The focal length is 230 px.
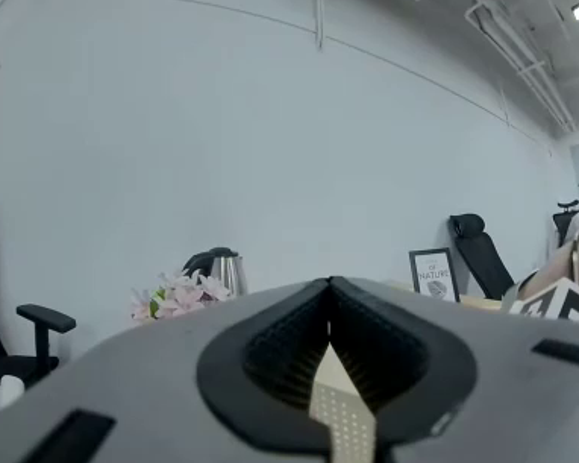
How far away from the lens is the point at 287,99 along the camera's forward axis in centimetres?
92.4

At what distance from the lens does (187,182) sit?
82.0 cm

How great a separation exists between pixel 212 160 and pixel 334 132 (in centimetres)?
57.2

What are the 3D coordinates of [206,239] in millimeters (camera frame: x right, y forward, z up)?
(-302, 849, -34)

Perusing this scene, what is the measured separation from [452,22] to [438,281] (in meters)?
2.840

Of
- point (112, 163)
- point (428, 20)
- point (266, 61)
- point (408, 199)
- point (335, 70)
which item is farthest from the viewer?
point (428, 20)

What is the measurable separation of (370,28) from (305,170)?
3.868 feet

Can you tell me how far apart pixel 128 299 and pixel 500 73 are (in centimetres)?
415.6

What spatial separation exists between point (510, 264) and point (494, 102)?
173.3cm

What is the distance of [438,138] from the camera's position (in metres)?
1.255

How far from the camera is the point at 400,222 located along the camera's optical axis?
1135 millimetres

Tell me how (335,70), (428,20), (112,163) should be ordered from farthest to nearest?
1. (428,20)
2. (335,70)
3. (112,163)

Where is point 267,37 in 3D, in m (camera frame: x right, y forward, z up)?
(-0.141, 0.877, 0.943)

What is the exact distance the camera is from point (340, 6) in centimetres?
100.1

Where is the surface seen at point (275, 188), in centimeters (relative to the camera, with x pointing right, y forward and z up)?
(-6.0, 92.1, 16.9)

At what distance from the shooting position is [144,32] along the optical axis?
2.311ft

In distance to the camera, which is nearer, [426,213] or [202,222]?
[202,222]

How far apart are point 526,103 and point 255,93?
13.743 ft

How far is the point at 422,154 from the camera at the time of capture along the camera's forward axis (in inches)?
47.17

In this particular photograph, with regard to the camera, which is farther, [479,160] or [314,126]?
[479,160]

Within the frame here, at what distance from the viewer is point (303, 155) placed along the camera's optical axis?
956 mm

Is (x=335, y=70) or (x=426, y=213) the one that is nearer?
(x=335, y=70)

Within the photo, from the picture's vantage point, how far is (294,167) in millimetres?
946
